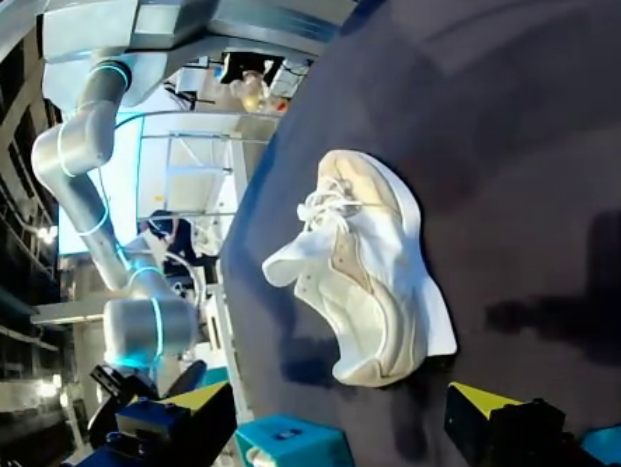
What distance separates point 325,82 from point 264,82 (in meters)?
2.112

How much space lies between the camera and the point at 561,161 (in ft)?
0.560

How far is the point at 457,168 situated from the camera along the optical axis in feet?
0.872

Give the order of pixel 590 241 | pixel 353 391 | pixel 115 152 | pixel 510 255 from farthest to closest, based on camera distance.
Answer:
1. pixel 115 152
2. pixel 353 391
3. pixel 510 255
4. pixel 590 241

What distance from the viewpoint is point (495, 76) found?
0.217m

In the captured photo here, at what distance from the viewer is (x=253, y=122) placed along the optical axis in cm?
324.1

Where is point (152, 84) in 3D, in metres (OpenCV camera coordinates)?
(-0.431, -0.413, 0.646)

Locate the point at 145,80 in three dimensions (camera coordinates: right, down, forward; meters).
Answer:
(-0.442, -0.418, 0.622)

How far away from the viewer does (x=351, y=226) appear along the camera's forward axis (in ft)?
0.925

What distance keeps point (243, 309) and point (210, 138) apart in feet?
9.216

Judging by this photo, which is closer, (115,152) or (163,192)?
(115,152)

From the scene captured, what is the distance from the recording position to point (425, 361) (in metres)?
0.293

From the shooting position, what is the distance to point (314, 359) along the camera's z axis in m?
0.518

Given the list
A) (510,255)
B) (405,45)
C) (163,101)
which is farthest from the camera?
(163,101)

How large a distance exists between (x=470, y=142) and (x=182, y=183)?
433.4cm

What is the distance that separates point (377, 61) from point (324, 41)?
19.55 inches

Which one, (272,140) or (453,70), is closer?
(453,70)

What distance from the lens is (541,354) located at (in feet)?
0.585

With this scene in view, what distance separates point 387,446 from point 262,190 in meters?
0.618

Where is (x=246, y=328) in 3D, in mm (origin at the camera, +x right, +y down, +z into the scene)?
(-213, 301, 908)

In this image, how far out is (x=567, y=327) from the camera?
161mm

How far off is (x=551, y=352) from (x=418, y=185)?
22.0cm

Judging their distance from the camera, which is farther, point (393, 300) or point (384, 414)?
point (384, 414)
